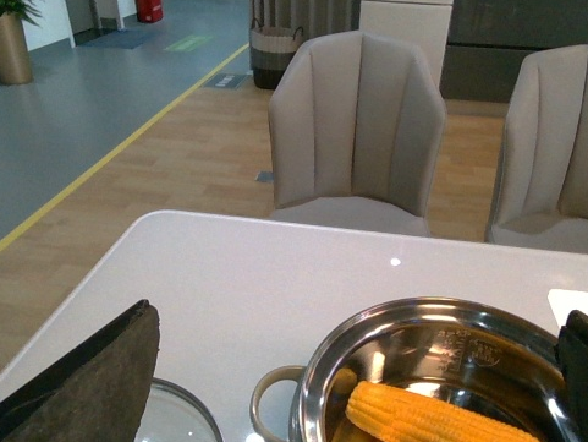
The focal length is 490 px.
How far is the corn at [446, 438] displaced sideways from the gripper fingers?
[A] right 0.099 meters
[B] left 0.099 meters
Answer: [A]
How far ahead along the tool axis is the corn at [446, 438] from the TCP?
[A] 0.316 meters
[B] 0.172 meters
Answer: [B]
